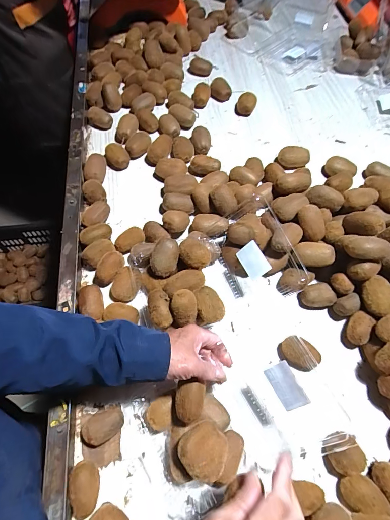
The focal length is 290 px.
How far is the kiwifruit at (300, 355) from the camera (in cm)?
48.5
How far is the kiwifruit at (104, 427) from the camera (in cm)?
41.2
